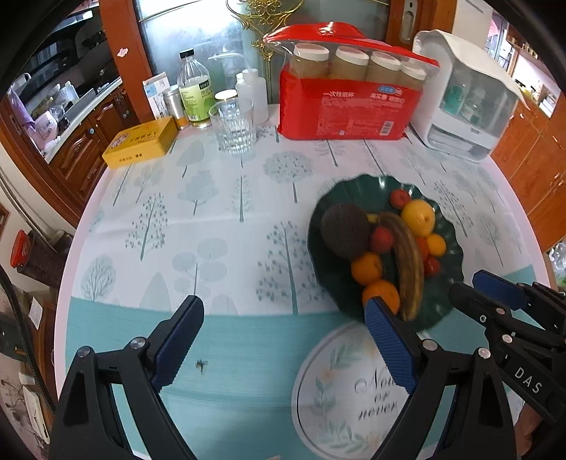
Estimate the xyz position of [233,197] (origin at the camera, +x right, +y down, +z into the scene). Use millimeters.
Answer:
(-76, -66, 334)

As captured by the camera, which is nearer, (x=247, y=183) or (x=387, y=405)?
(x=387, y=405)

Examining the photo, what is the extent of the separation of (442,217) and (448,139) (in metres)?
0.270

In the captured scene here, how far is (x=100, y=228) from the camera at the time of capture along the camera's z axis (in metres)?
0.316

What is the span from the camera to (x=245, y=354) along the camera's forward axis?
0.225 metres

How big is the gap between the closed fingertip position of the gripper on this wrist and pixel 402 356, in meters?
0.080

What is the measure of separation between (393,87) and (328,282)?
35.1 cm

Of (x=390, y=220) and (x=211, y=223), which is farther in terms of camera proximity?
(x=211, y=223)

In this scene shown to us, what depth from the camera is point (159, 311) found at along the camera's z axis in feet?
0.810

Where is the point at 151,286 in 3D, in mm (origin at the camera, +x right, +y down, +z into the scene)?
(-184, 66, 264)

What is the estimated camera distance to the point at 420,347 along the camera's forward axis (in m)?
0.066

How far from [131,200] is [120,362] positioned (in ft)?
1.278

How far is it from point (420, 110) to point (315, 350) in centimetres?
53.7

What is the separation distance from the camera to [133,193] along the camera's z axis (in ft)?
1.154

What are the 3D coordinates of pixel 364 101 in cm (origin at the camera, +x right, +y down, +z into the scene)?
(14.8, -24.5, 31.0)

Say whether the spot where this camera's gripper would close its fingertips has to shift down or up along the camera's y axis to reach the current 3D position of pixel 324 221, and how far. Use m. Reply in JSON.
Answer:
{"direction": "up", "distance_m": 0.056}

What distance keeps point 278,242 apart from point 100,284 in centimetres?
30.6

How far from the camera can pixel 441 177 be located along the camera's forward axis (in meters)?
0.359

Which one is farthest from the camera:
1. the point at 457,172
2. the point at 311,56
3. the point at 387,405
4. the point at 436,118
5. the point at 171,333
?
the point at 457,172

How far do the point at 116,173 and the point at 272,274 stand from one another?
451 mm

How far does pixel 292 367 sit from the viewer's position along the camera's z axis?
8.53 inches

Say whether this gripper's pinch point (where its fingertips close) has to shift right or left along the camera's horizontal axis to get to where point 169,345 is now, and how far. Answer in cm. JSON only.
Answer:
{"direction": "left", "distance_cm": 4.6}

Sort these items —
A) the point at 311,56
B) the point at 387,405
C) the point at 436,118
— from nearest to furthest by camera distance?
1. the point at 387,405
2. the point at 311,56
3. the point at 436,118

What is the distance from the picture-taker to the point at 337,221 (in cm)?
23.8

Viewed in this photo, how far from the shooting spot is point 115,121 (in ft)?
3.549

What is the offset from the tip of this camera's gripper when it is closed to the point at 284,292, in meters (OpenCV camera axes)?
(0.004, 0.030, 0.131)
